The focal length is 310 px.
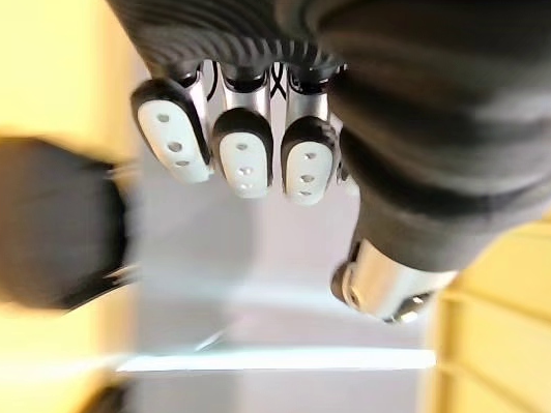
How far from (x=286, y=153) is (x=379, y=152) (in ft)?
0.166

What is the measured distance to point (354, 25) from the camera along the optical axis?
0.175 feet

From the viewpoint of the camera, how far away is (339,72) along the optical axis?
6.9 cm

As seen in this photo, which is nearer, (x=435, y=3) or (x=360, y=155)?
(x=435, y=3)

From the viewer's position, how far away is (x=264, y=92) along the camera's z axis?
0.402 feet

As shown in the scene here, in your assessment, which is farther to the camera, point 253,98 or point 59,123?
point 59,123

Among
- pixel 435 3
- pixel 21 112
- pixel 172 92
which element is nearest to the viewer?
pixel 435 3

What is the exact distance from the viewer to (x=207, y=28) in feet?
0.241

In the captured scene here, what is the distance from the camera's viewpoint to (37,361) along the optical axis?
219mm

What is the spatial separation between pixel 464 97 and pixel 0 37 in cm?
24.1

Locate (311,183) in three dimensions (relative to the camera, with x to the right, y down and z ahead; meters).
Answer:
(0.014, -0.009, 0.120)

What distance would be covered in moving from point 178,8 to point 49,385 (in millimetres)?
281

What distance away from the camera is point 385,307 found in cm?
10.0

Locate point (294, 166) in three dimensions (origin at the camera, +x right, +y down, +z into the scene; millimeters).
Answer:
(7, -15, 114)

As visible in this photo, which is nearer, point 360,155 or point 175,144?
point 360,155

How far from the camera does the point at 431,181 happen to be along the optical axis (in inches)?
2.36

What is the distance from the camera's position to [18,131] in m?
0.196

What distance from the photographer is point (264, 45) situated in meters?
0.077

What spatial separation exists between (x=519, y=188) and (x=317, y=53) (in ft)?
0.179

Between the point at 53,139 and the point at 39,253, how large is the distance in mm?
81

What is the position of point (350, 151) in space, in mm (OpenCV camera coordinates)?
(17, -12, 71)

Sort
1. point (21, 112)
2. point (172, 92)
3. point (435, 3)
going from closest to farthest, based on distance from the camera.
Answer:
point (435, 3) < point (172, 92) < point (21, 112)
